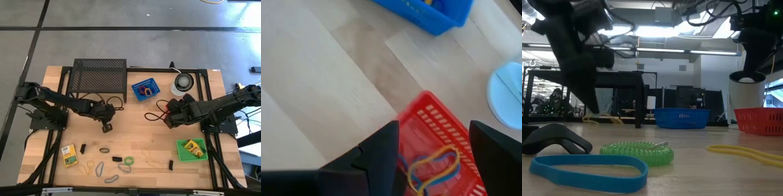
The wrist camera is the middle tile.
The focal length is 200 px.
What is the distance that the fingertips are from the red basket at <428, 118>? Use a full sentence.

The Euclidean distance from the gripper fingertips to the red basket at <428, 118> is 12.1 cm.

